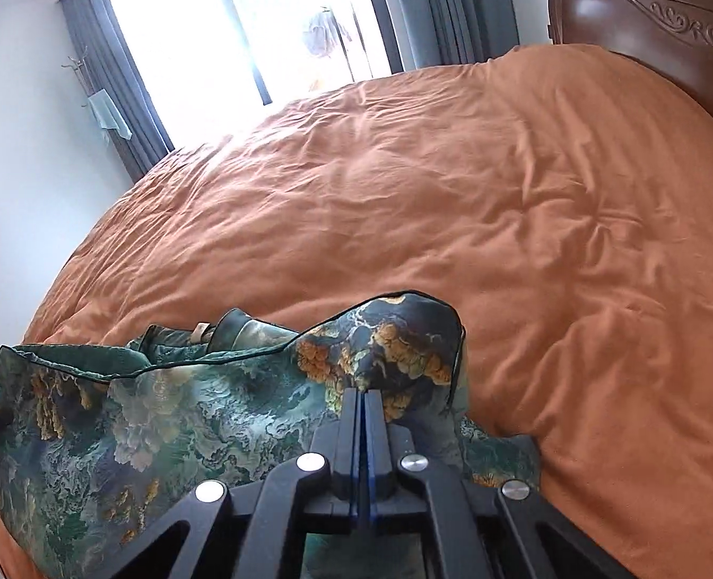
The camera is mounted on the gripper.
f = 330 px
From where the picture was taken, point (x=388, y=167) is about 514 millimetres away.
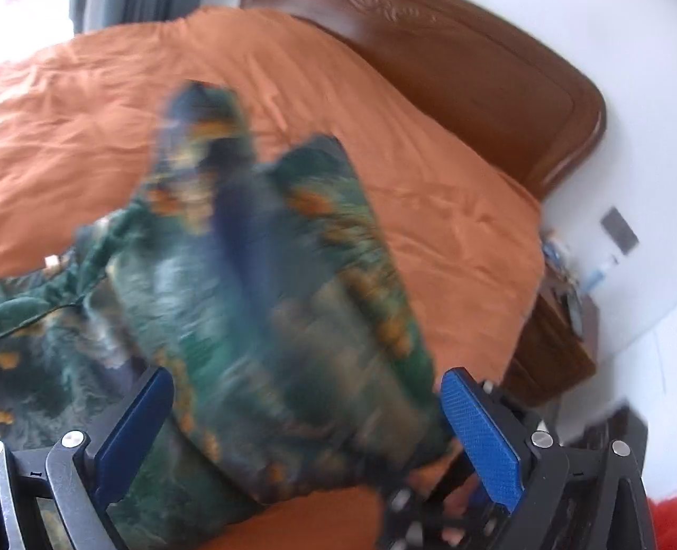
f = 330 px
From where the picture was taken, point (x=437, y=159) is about 807 millimetres away.
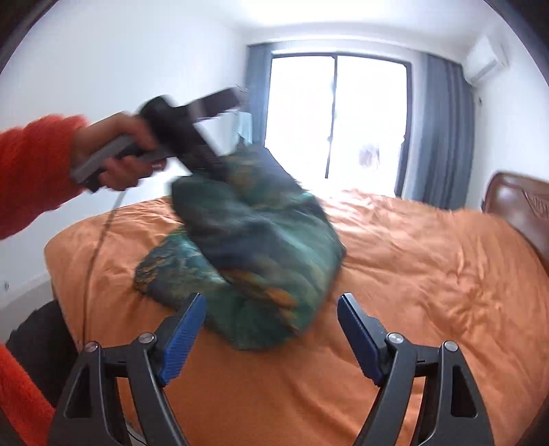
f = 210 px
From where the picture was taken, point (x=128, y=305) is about 275 millimetres away.
